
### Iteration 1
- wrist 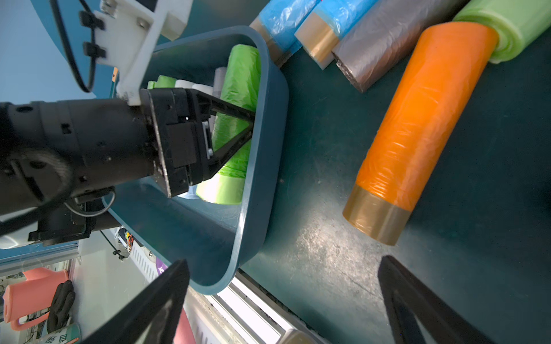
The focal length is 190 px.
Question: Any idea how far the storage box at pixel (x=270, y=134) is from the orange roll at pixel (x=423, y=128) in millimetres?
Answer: The storage box at pixel (x=270, y=134) and the orange roll at pixel (x=423, y=128) are 119 millimeters apart.

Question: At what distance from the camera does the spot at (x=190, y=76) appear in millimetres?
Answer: The picture puts the spot at (x=190, y=76) at a depth of 322 millimeters.

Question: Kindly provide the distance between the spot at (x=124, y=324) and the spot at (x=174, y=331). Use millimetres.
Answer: From the spot at (x=124, y=324) to the spot at (x=174, y=331) it is 34 millimeters.

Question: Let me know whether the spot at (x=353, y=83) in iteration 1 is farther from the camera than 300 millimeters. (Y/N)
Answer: N

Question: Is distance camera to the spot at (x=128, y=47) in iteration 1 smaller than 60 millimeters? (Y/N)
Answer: N


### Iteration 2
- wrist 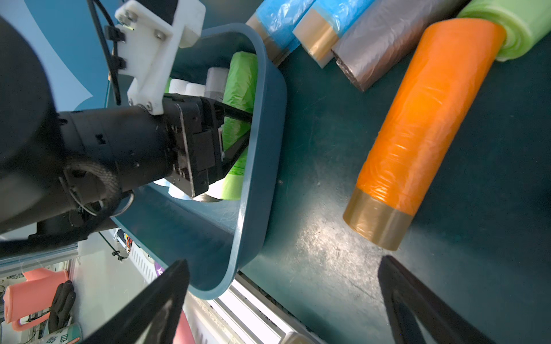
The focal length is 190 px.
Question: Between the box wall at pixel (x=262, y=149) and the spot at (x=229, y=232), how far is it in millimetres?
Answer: From the spot at (x=229, y=232) to the box wall at pixel (x=262, y=149) it is 144 millimeters.

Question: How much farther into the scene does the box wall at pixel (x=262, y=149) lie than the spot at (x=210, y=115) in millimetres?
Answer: Measured from the camera, the box wall at pixel (x=262, y=149) sits behind the spot at (x=210, y=115) by 27 millimeters.

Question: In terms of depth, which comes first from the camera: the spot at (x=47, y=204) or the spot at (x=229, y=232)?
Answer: Checking the spot at (x=47, y=204) against the spot at (x=229, y=232), the one with less depth is the spot at (x=47, y=204).

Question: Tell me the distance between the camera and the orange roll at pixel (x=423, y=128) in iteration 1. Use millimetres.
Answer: The picture puts the orange roll at pixel (x=423, y=128) in iteration 1 at a depth of 130 millimeters.

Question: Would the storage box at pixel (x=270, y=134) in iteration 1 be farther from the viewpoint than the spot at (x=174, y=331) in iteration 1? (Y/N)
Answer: Y


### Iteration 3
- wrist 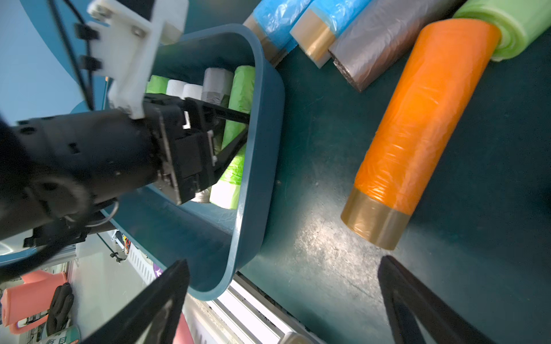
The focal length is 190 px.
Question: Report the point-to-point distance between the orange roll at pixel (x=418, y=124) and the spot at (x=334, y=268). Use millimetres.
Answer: As the crow flies, the orange roll at pixel (x=418, y=124) to the spot at (x=334, y=268) is 141 millimeters.

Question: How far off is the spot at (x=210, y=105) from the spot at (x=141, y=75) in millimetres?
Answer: The estimated distance from the spot at (x=210, y=105) to the spot at (x=141, y=75) is 46 millimeters.

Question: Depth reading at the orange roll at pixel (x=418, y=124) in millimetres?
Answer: Seen from the camera, the orange roll at pixel (x=418, y=124) lies at a depth of 128 millimeters.

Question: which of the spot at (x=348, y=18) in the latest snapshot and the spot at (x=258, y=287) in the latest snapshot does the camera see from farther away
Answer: In terms of distance to the camera, between the spot at (x=348, y=18) in the latest snapshot and the spot at (x=258, y=287) in the latest snapshot the larger belongs to the spot at (x=258, y=287) in the latest snapshot.

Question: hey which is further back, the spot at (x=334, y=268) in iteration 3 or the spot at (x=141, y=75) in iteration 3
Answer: Measured from the camera, the farther of the spot at (x=334, y=268) in iteration 3 and the spot at (x=141, y=75) in iteration 3 is the spot at (x=334, y=268) in iteration 3.

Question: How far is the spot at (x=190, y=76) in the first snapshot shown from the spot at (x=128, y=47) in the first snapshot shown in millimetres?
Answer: The real-world distance between the spot at (x=190, y=76) in the first snapshot shown and the spot at (x=128, y=47) in the first snapshot shown is approximately 213 millimeters.

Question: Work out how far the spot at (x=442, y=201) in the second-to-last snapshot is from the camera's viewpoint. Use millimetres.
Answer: The scene depth at the spot at (x=442, y=201) in the second-to-last snapshot is 150 millimeters.

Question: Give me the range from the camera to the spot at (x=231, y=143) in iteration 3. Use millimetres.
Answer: Measured from the camera, the spot at (x=231, y=143) in iteration 3 is 185 millimeters away.

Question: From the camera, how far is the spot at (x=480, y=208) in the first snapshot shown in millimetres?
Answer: The camera sees the spot at (x=480, y=208) in the first snapshot shown at a depth of 141 millimeters.

